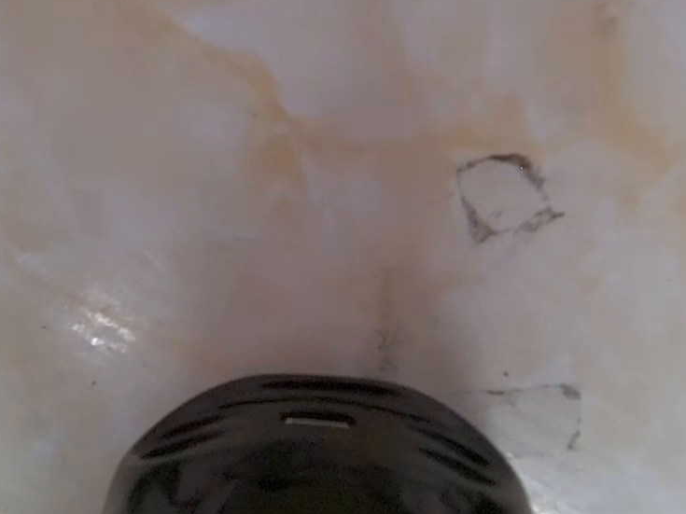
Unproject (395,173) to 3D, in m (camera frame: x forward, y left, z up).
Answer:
(0.088, -0.007, 0.011)

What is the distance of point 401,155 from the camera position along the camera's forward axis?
3.44 inches

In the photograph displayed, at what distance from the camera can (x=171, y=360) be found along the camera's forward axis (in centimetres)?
9.4

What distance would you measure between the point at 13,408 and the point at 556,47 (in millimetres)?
93

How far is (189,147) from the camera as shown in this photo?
8.5 cm

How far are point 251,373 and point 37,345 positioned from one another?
3.3 cm

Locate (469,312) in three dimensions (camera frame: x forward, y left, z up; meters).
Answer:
(0.094, -0.018, -0.008)

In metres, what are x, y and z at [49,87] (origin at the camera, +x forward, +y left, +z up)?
(0.082, 0.040, 0.021)

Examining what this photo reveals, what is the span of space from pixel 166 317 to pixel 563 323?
0.059m

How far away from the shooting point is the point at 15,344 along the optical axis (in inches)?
3.61

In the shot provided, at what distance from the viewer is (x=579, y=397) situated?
9.9 cm

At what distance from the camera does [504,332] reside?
0.095 m

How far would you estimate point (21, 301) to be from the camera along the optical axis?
90 mm

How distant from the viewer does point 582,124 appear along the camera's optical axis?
8.8 cm

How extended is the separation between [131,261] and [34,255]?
0.014 metres

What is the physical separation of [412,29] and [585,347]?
5.0 cm

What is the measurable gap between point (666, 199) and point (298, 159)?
51 millimetres

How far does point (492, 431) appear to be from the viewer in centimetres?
9.9
